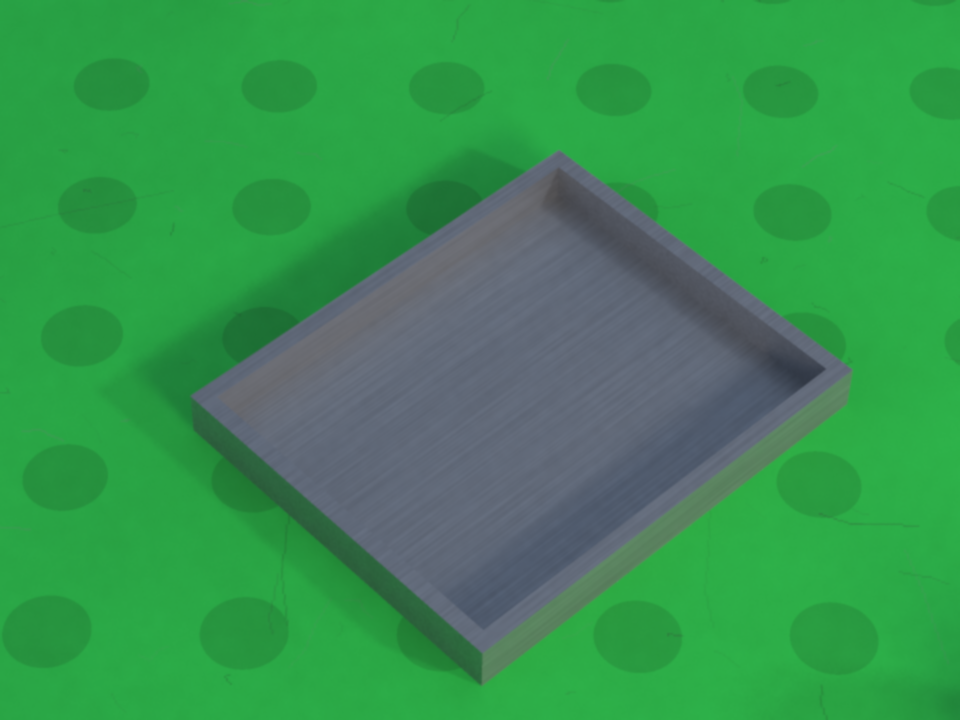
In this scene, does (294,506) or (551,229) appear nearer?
(294,506)

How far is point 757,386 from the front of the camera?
0.81 meters

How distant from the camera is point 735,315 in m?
0.82

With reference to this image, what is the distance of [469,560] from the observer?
76.9cm

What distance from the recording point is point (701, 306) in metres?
0.83

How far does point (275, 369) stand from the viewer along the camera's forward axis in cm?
80.2

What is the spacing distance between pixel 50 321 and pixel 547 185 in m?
0.15

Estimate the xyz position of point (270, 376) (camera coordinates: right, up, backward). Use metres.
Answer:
(-0.058, -0.005, -0.803)

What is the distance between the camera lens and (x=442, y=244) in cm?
82.8

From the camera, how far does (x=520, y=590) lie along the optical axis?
0.76 meters

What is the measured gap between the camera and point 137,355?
0.82m

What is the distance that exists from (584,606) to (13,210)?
217 millimetres

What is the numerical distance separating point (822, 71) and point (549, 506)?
0.19 meters

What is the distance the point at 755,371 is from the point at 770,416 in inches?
1.12

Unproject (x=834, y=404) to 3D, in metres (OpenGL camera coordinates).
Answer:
(0.098, -0.012, -0.804)

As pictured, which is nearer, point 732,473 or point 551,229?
point 732,473

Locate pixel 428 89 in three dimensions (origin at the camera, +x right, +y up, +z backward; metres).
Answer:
(-0.016, 0.083, -0.890)

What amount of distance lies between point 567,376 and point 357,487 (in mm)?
70

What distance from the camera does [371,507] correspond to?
780 mm
